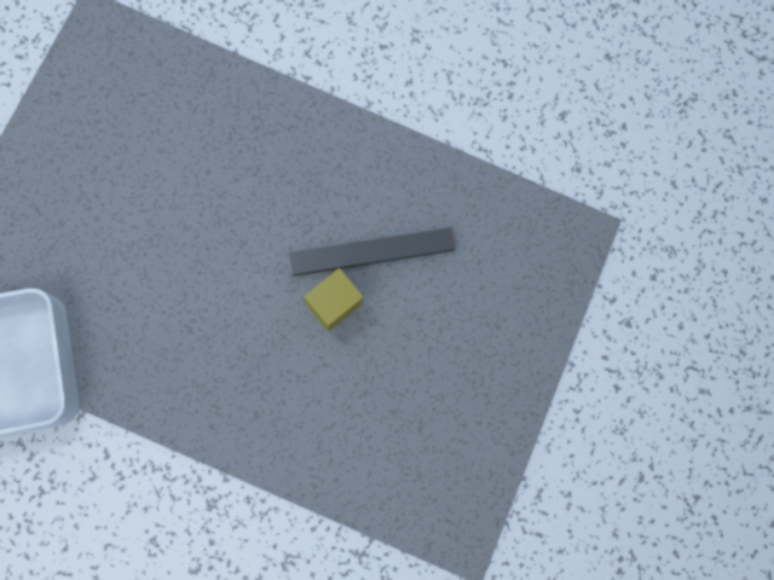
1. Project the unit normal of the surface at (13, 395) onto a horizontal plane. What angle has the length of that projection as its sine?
0°
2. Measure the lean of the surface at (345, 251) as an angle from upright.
90°
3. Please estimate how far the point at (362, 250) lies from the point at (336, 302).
6.4 centimeters
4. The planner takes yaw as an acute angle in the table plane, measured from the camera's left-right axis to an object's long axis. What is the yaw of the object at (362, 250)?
10°
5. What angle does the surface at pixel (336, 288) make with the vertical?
90°
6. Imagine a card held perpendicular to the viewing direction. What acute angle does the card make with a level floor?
11°
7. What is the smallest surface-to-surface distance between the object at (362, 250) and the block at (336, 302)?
0.8 centimeters
